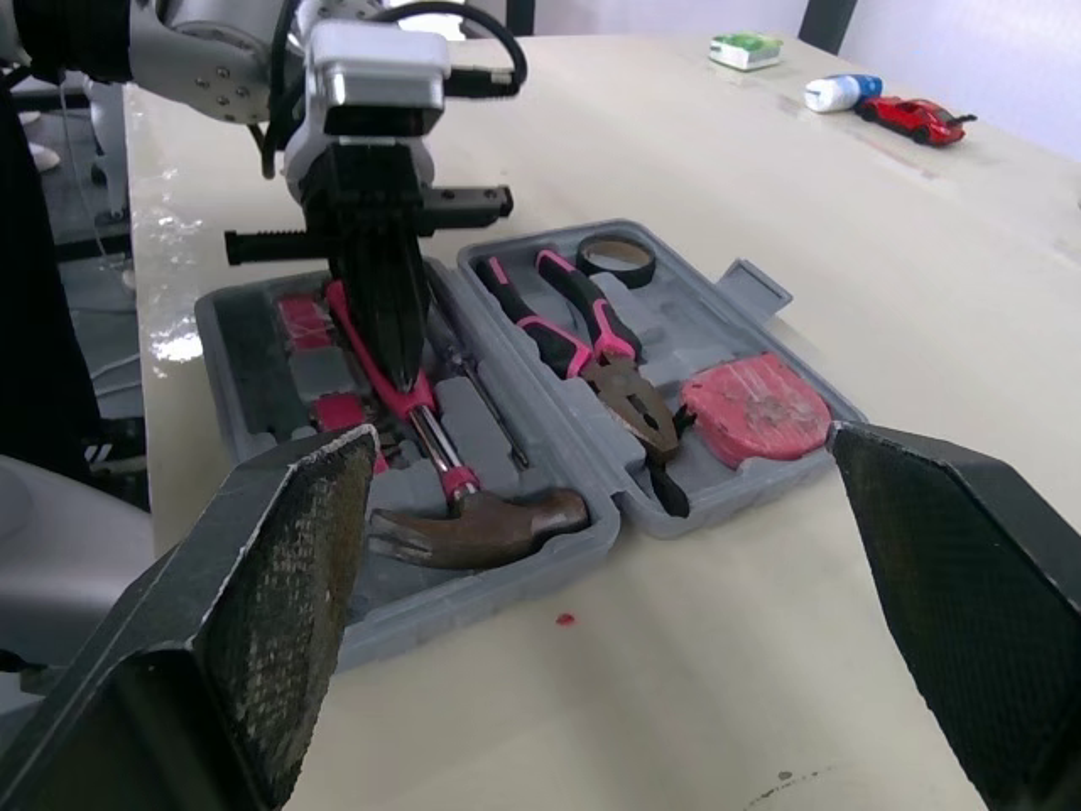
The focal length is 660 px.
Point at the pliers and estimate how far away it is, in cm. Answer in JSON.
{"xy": [605, 364], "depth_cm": 30.5}
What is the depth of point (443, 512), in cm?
24.0
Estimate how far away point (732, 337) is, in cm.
32.7
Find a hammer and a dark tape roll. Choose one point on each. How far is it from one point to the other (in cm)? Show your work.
Hammer: pixel (490, 533), depth ≈ 22.8 cm
Dark tape roll: pixel (617, 254), depth ≈ 37.6 cm
Difference in the image plane ≈ 14.4 cm
Depth difference = 37.6 - 22.8 = 14.8 cm
Straight-line distance = sqrt(difference in the image plane^2 + depth difference^2) = sqrt(14.4^2 + 14.8^2) = 20.6 cm
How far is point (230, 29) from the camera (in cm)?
29.1
